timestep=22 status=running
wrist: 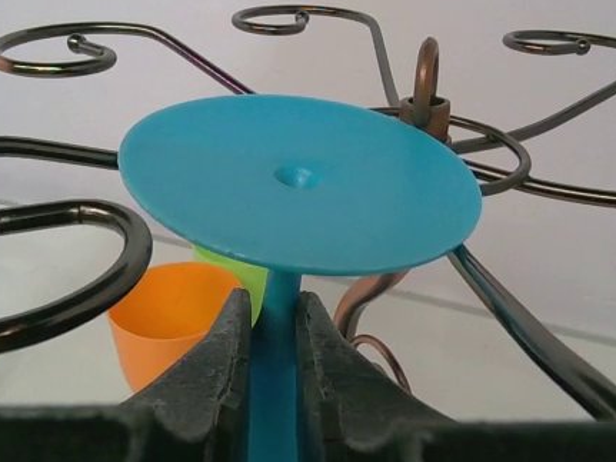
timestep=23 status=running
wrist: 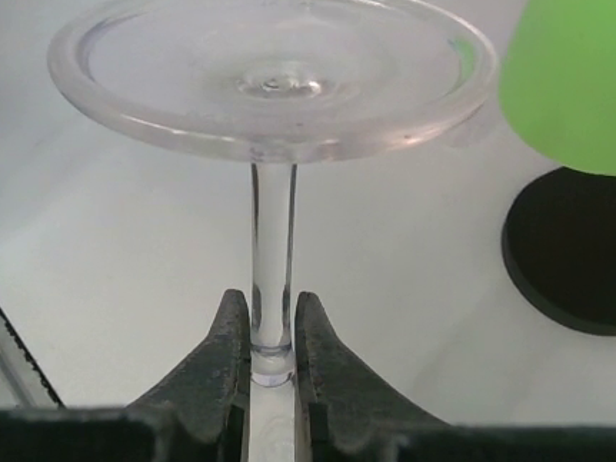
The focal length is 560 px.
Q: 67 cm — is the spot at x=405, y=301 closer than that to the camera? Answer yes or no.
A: Yes
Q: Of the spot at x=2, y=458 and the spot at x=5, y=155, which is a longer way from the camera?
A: The spot at x=5, y=155
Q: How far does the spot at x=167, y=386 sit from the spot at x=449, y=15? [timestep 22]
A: 51.2 cm
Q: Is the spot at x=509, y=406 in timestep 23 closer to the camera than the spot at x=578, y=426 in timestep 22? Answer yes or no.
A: No
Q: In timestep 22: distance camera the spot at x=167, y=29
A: 62.0 cm
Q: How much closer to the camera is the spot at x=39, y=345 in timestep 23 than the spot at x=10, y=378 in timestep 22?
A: 12.5 cm
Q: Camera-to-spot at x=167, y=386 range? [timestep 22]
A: 8.5 cm
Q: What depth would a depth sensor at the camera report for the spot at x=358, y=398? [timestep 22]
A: 8.1 cm
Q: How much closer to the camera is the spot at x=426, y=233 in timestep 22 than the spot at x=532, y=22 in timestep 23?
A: 10.3 cm
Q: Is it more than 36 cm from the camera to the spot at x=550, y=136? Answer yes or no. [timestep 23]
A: No
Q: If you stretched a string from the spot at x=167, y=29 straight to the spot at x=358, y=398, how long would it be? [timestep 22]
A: 61.6 cm
